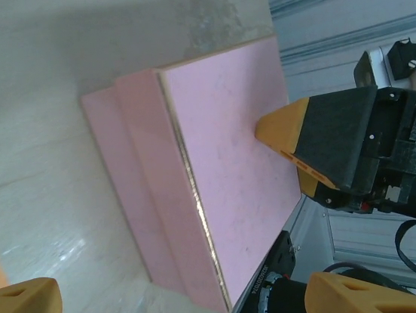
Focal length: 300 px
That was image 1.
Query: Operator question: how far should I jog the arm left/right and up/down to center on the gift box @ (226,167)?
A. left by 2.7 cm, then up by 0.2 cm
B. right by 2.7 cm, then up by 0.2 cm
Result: B
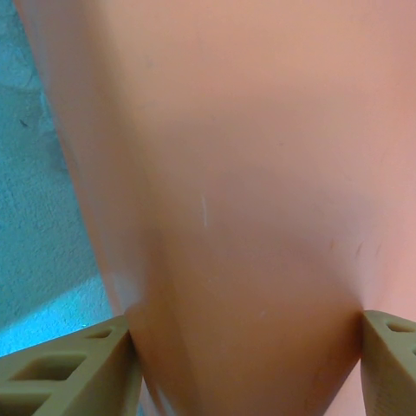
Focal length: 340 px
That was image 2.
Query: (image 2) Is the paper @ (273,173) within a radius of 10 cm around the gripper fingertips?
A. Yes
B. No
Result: A
